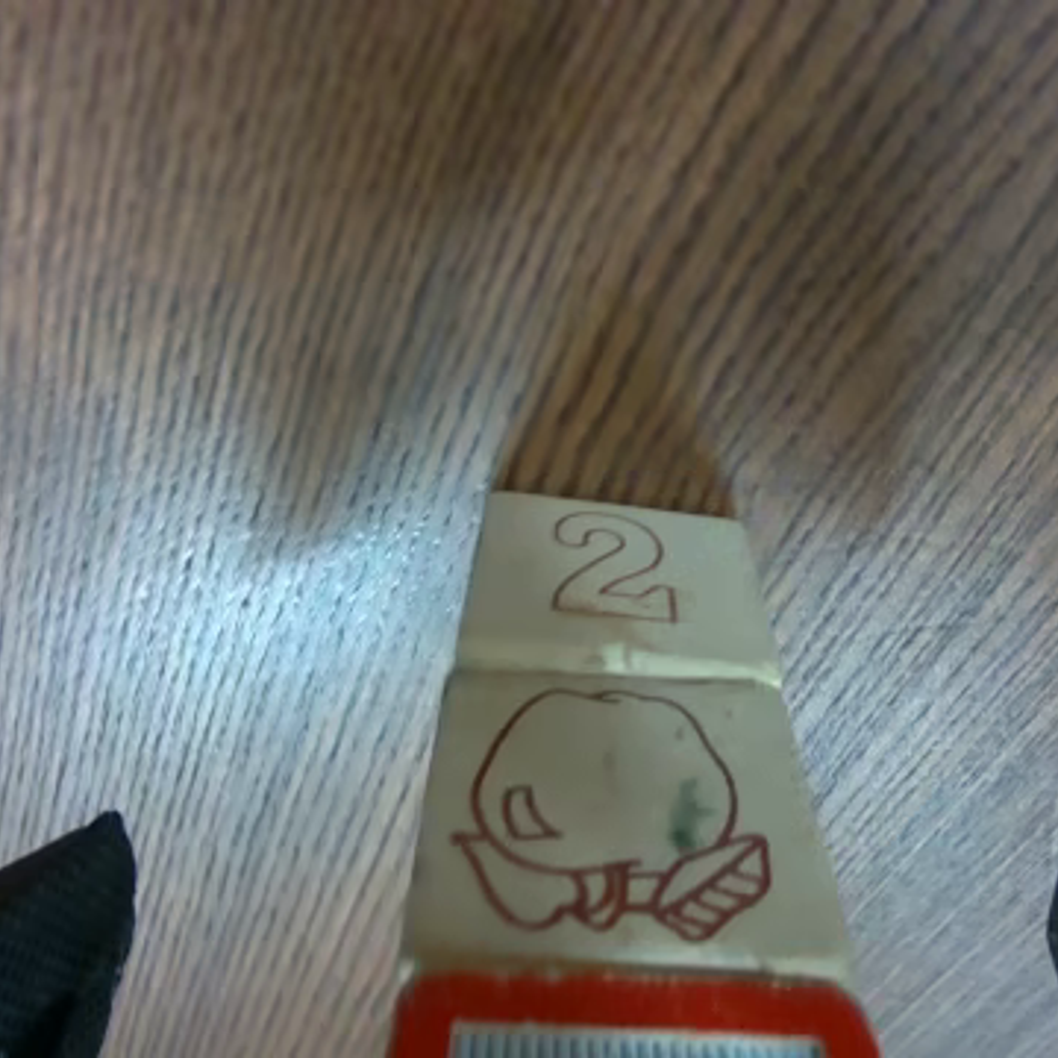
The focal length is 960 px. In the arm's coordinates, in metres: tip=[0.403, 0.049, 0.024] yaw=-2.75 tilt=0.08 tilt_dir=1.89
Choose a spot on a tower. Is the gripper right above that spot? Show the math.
Tower: pixel (609, 768)
Where the gripper would land: (595, 661)
Gap right in the picture ≈ 0.002 m
Gap up in the picture ≈ 0.020 m, ignoring height (the point only appears below the landing spot because of the viewpoint)
Picture right, in the arm's axes = (cos(yaw), sin(yaw)) = (cos(-2.75), sin(-2.75)) = (-0.924, -0.382)
Picture up, in the arm's axes = (-sin(yaw), cos(yaw)) = (0.382, -0.924)
Move = gap right × picture right + gap up × picture up = 0.002 × (-0.924, -0.382) + 0.020 × (0.382, -0.924) = (0.006, -0.019) m
New position = tip + move = (0.403, 0.049) + (0.006, -0.019) = (0.409, 0.030) m
Length of the move = √(0.006² + (-0.019)²) = 0.01992 m
Lined up (within 0.02 m)? 0.01992 < 0.02, so yes
